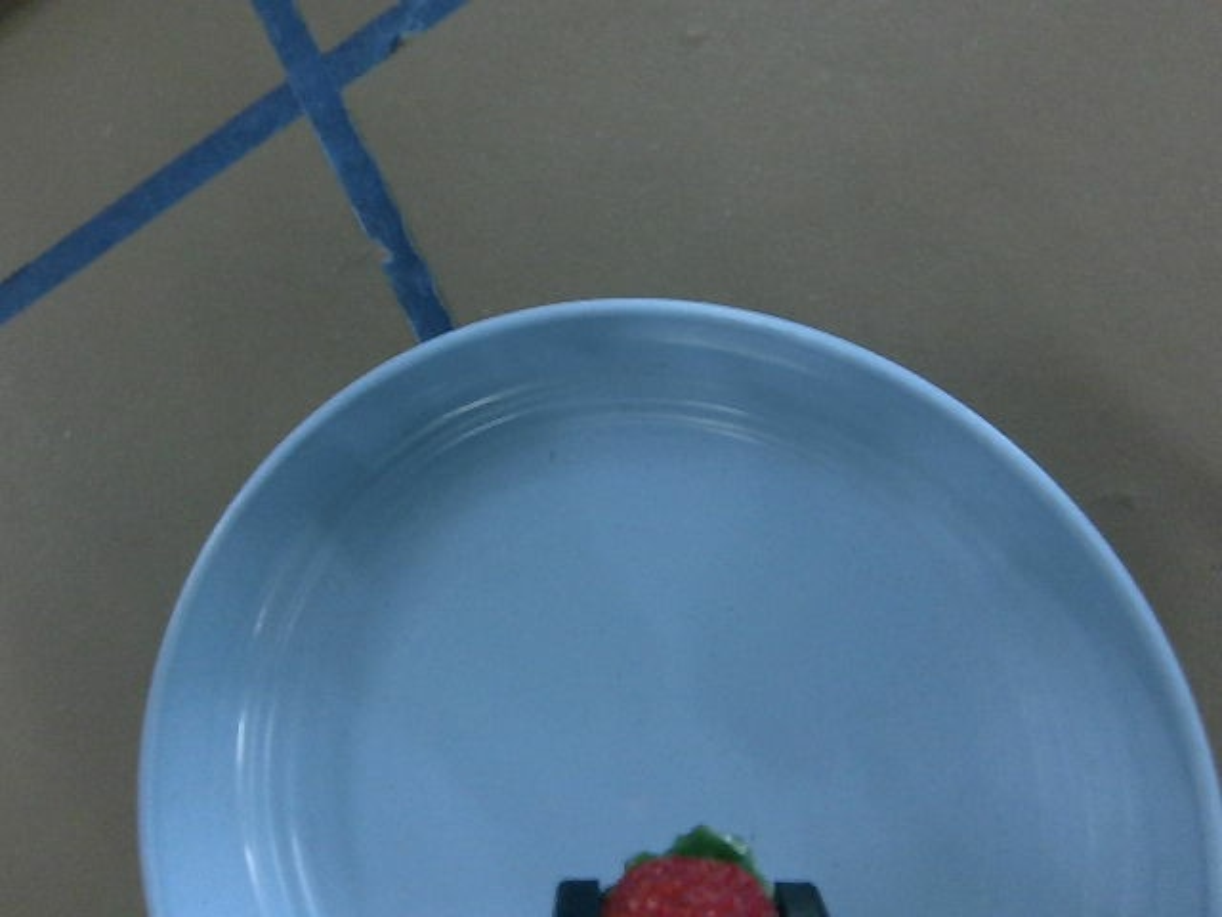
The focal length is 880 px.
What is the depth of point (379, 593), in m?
0.19
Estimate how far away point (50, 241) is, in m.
0.22
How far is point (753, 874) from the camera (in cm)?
14.0
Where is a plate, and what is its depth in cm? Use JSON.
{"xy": [613, 574], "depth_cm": 18.3}
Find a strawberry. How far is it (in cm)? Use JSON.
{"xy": [707, 877], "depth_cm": 13.4}
